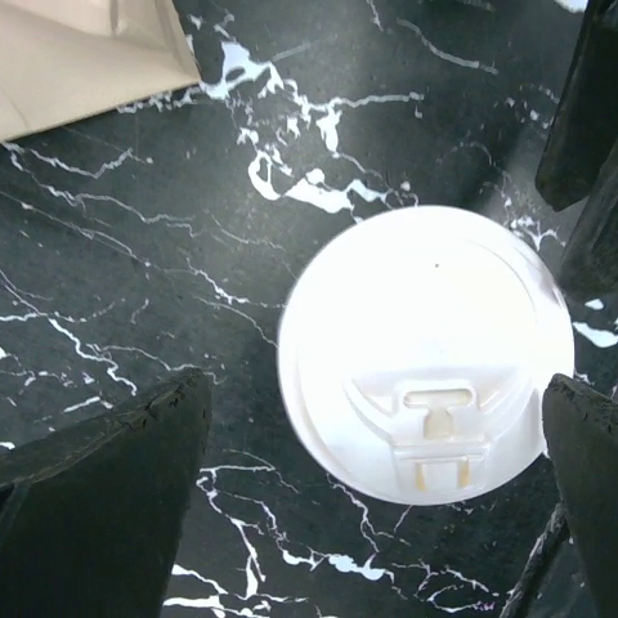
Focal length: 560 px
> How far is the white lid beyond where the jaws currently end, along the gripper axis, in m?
approx. 0.015m
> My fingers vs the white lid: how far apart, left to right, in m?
right by 0.014m
